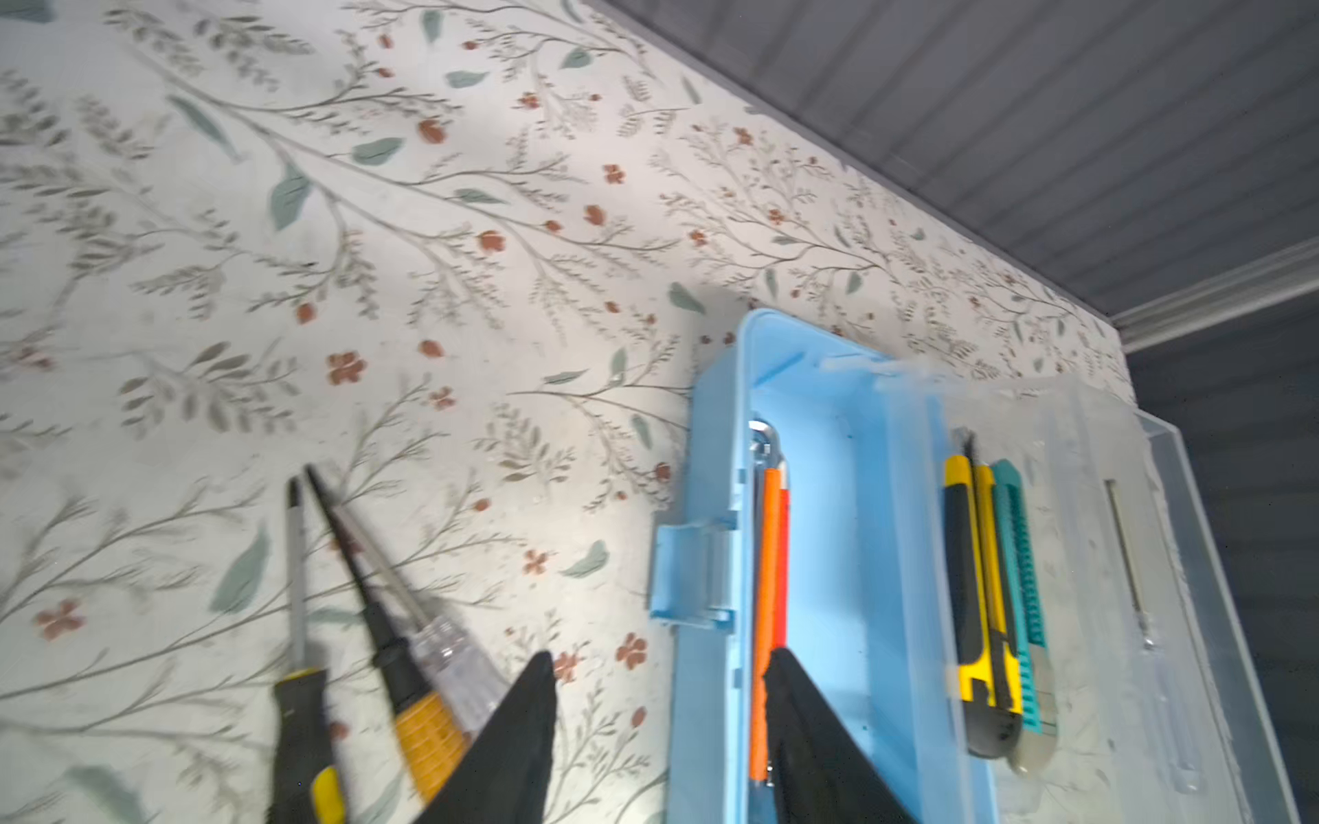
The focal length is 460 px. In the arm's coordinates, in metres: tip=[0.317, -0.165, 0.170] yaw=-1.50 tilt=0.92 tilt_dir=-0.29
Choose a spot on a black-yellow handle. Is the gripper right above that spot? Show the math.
Black-yellow handle: pixel (309, 796)
Spot straight below the gripper: (521, 638)
Gap right in the image: about -0.072 m
Gap up in the image: about -0.045 m
Image right, in the arm's axes = (cos(yaw), sin(yaw)) = (cos(-1.50), sin(-1.50)) = (0.071, -0.997)
Image up, in the arm's axes = (-sin(yaw), cos(yaw)) = (0.997, 0.071)
Move = gap right * image right + gap up * image up = -0.072 * (0.071, -0.997) + (-0.045) * (0.997, 0.071) = (-0.050, 0.069) m
Target = tip + move = (0.317, -0.165) + (-0.050, 0.069) = (0.267, -0.096) m
Length of the move = sqrt((-0.050)^2 + 0.069^2) = 0.085 m
Lined up (within 0.02 m)? 0.085 >= 0.02, so no
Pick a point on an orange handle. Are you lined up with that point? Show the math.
Orange handle: pixel (767, 619)
Spot straight below the gripper: (521, 638)
Gap right in the image: about 0.136 m
Gap up in the image: about 0.005 m
Image right, in the arm's axes = (cos(yaw), sin(yaw)) = (cos(-1.50), sin(-1.50)) = (0.071, -0.997)
Image up, in the arm's axes = (-sin(yaw), cos(yaw)) = (0.997, 0.071)
Move = gap right * image right + gap up * image up = 0.136 * (0.071, -0.997) + 0.005 * (0.997, 0.071) = (0.015, -0.135) m
Target = tip + move = (0.317, -0.165) + (0.015, -0.135) = (0.332, -0.300) m
Length of the move = sqrt(0.015^2 + (-0.135)^2) = 0.136 m
Lined up (within 0.02 m)? 0.136 >= 0.02, so no
